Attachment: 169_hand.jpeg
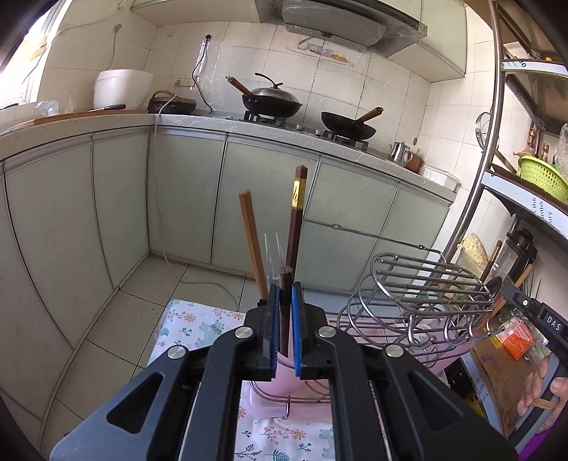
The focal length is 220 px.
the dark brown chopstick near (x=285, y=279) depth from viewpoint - 4.8 in
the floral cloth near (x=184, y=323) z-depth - 11.9 in
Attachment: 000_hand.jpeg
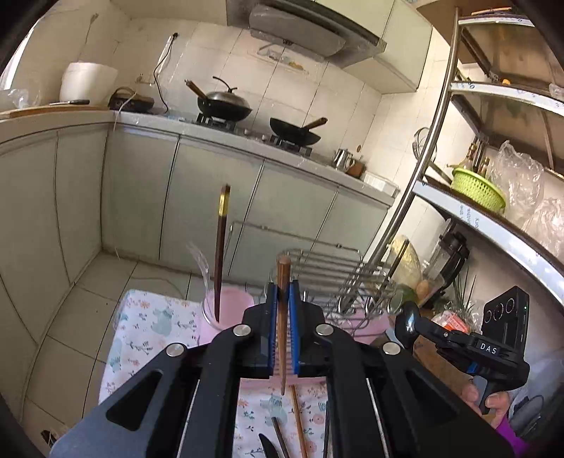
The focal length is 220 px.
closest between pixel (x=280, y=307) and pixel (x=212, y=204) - Pixel (x=280, y=307)
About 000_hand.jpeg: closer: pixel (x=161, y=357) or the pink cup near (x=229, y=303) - Pixel (x=161, y=357)
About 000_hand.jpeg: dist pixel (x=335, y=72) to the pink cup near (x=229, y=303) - 65.0 in
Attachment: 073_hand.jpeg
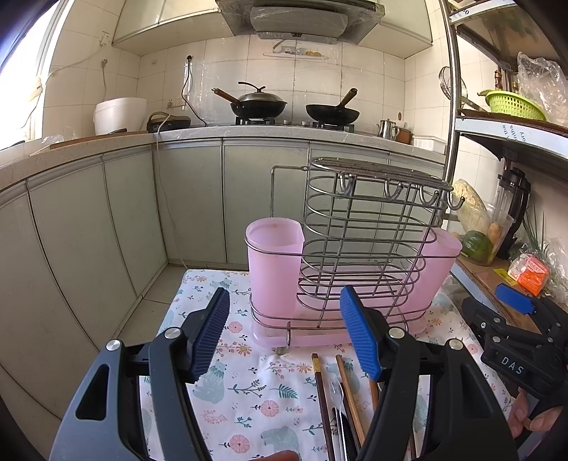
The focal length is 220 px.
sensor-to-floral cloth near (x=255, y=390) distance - 8.2 in
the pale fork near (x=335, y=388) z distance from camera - 8.4 in
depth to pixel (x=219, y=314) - 3.8 in
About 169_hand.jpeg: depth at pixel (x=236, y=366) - 2.5 in
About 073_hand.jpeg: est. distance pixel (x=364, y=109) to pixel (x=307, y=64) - 20.3 in
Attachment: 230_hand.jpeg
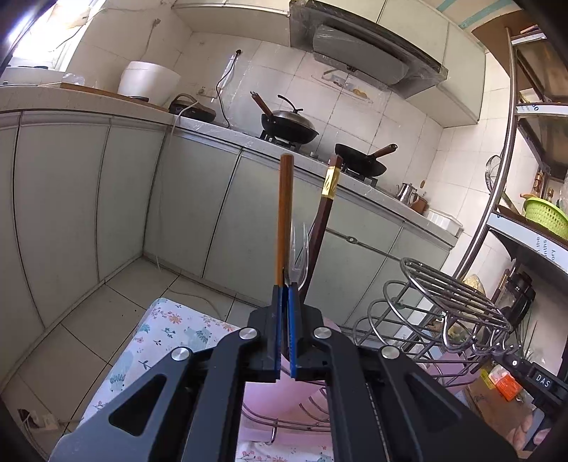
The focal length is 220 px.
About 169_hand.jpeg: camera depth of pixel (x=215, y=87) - 45.1 in
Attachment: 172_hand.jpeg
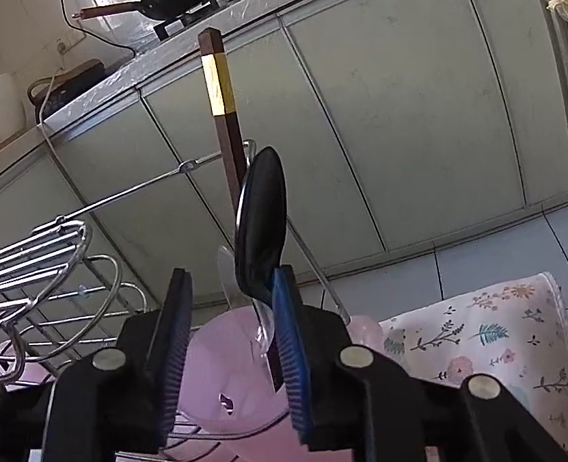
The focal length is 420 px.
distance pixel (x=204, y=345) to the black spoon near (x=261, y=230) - 3.1 in
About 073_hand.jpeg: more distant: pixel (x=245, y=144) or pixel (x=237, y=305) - Pixel (x=245, y=144)
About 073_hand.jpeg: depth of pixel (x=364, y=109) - 51.3 in
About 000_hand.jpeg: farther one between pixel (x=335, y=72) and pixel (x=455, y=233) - Pixel (x=335, y=72)
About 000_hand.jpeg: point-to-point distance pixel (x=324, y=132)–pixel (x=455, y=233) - 45.1 in
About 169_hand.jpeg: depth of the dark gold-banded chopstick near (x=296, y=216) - 6.2 in
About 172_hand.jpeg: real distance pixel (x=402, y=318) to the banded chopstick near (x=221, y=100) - 10.4 in
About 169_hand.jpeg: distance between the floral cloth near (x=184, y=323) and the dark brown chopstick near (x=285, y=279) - 10.5 in
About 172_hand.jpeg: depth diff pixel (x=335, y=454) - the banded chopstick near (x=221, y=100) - 1.7 in
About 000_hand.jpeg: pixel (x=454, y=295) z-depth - 23.4 in
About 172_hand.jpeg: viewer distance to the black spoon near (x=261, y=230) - 5.2 in
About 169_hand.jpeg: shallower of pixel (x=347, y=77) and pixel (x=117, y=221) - Pixel (x=117, y=221)
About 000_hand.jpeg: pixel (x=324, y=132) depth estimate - 56.6 in
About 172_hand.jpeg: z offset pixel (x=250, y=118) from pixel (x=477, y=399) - 34.1 in
